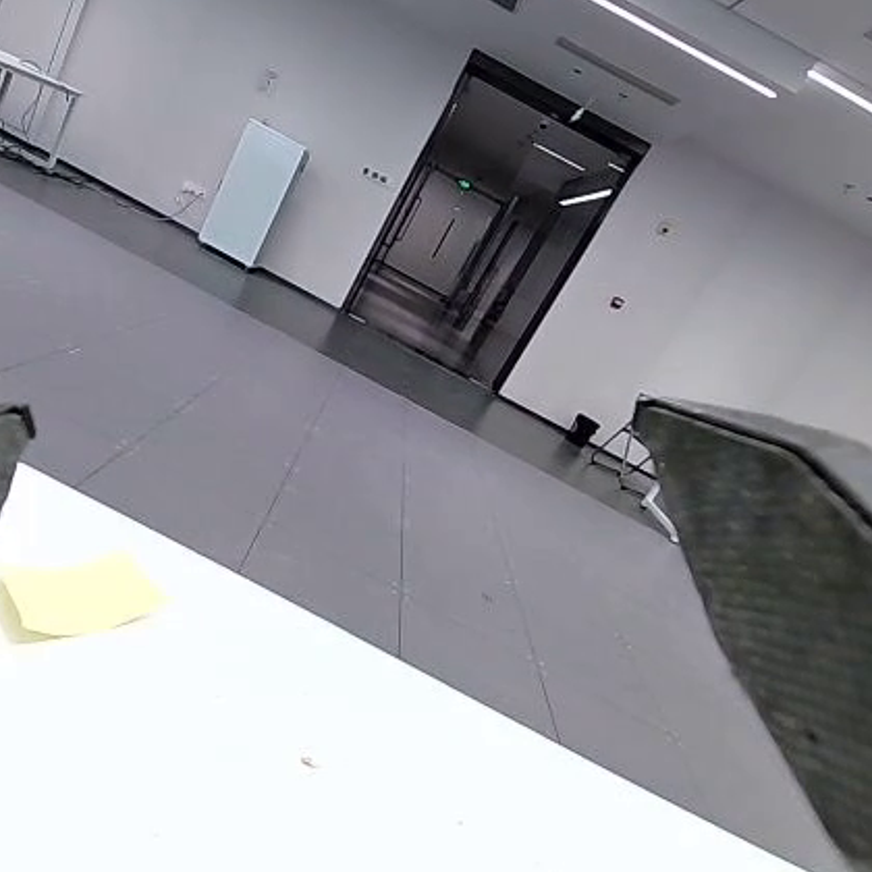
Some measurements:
### Give an estimate of the overall length of the yellow sticky note at [106, 592]. In cm, please. Format: JSON
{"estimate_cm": 7.9}

### What's the range from the camera to the yellow sticky note at [106, 592], in cm? Format: JSON
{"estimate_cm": 36.9}

